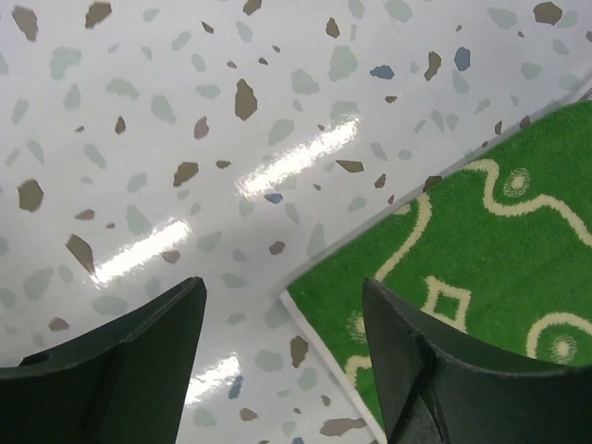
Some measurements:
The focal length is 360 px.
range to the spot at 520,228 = 23.9 centimeters
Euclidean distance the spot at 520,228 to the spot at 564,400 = 23.0 centimeters
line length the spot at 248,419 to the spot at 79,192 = 17.7 centimeters
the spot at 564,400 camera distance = 4.2 centimeters
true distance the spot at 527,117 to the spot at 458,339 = 22.7 centimeters
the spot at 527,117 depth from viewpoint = 24.8 centimeters
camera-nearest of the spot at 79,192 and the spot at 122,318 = the spot at 122,318
